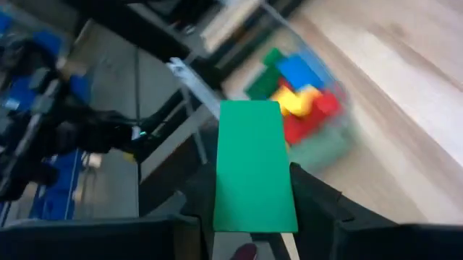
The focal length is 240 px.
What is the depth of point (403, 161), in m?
0.220
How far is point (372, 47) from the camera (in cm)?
27.4
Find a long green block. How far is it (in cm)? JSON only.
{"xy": [252, 166], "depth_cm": 9.2}
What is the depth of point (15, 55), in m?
0.483
